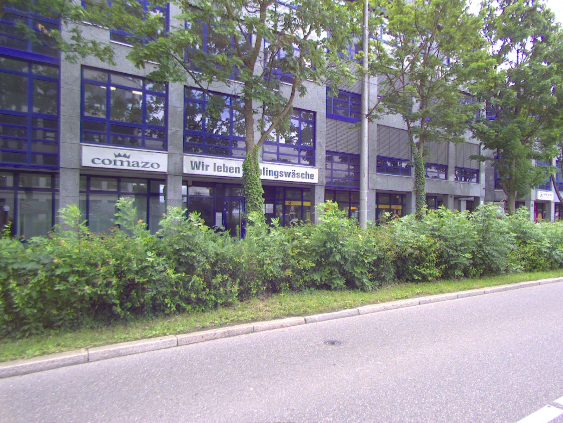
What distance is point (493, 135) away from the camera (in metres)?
18.2

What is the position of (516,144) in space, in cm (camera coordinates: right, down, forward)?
(1217, -332, 1781)

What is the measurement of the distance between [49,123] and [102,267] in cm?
1133

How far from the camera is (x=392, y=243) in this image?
7.34 metres

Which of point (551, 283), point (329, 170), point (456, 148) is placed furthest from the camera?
point (456, 148)

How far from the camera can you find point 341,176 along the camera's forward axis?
19.9 metres

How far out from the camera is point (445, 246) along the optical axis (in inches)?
312

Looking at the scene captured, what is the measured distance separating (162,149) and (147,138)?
0.68 m

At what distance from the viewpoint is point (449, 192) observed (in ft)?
78.9

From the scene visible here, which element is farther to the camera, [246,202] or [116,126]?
[116,126]

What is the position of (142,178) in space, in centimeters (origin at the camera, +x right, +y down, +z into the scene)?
(-668, -150, 1675)

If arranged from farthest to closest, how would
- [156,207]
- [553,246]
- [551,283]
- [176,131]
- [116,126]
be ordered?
[156,207]
[176,131]
[116,126]
[553,246]
[551,283]

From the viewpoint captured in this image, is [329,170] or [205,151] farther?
[329,170]

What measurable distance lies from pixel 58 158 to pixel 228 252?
9984 mm

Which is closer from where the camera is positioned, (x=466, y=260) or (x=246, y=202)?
(x=466, y=260)

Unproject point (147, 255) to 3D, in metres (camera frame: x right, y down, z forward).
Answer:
(-1.83, 0.57, 4.73)

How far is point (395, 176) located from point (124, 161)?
15187 millimetres

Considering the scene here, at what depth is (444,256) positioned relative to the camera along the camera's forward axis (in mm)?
8002

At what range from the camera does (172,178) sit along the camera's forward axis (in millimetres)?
14533

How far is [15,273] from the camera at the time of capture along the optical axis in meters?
4.23

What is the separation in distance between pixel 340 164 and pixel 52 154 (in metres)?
13.7

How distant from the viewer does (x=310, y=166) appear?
17.8 meters

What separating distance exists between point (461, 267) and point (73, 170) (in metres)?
13.1
